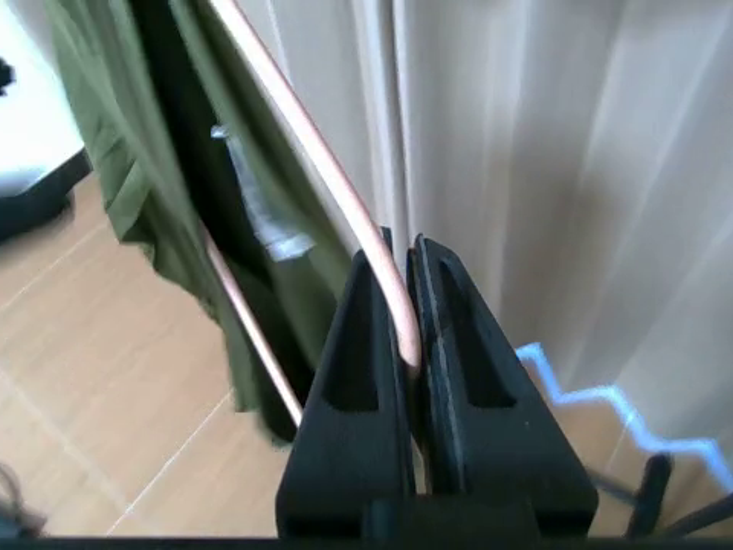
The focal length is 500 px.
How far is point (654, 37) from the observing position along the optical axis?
0.513 meters

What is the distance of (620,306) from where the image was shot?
2.770 ft

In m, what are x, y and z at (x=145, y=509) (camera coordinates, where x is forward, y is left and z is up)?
(1.079, 0.481, -0.513)

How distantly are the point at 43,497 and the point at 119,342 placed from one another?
0.389 metres

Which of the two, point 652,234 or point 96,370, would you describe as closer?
point 652,234

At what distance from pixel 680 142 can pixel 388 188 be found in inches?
17.96

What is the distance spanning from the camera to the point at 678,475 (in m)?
0.965

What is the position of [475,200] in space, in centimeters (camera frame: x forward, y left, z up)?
(84.2, -18.5, 12.4)

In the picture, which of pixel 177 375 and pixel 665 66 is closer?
pixel 665 66

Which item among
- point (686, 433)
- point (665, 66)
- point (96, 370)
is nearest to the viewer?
point (665, 66)

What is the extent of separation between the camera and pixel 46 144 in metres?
1.639

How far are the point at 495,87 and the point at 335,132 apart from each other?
10.28 inches

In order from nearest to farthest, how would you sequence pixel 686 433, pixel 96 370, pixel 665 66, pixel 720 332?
pixel 665 66 → pixel 720 332 → pixel 686 433 → pixel 96 370

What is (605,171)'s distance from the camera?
26.39 inches

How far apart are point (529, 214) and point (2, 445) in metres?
1.333

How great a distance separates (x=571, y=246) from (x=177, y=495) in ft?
3.139

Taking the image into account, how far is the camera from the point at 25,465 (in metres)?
1.177

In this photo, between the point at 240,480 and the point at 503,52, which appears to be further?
the point at 240,480

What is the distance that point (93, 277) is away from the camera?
1459mm

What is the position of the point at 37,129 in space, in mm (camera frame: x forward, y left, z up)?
(1563, 1038, 460)

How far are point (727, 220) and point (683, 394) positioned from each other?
1.537 ft

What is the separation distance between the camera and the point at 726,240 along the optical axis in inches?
24.26

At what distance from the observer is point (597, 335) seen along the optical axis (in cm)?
94.7
